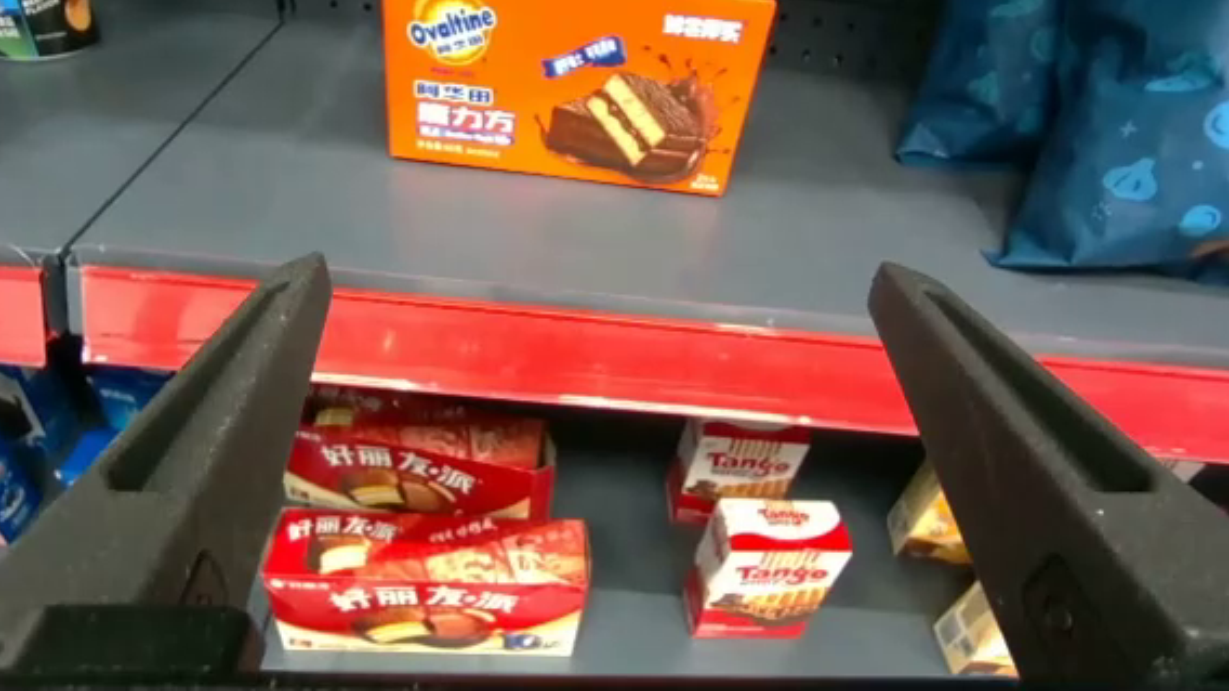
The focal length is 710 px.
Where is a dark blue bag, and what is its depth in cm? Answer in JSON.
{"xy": [983, 102], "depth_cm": 41.2}
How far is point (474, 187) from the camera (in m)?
0.355
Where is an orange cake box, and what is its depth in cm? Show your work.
Position in the image: (574, 59)
Edges: (385, 39), (753, 83)
Size in the image = sqrt((753 - 385)**2 + (83 - 39)**2) = 371 px
True size ~ 17.6 cm
Depth = focal length * true size / size in the image = 710 * 17.6 / 371 = 33.7 cm
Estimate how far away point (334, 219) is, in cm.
31.5
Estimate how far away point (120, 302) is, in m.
0.283
